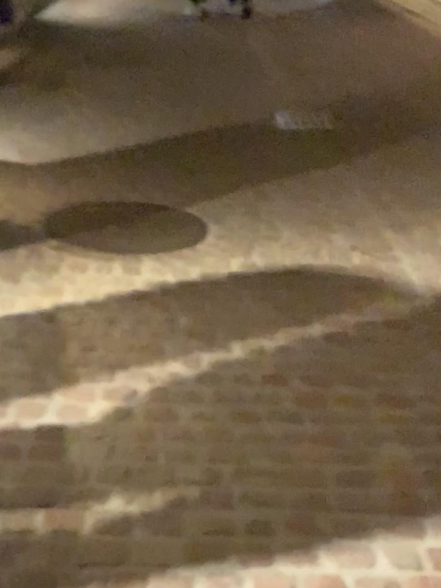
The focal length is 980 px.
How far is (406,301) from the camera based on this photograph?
3.54 meters

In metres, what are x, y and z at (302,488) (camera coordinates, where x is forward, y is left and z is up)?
(2.36, -0.20, -0.47)

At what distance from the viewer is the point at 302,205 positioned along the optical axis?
176 inches

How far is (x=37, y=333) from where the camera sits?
3.12 meters

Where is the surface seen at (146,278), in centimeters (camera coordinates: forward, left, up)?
(363, 27, 6)

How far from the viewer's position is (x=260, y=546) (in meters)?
2.13

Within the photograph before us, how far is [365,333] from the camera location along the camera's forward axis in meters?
3.26

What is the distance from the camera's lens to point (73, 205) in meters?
4.32

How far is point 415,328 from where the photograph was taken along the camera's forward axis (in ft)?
10.9

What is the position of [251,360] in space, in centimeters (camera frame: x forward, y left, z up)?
(302, -10, -21)

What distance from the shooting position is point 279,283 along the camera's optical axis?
144 inches

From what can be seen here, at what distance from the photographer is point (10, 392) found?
273 cm
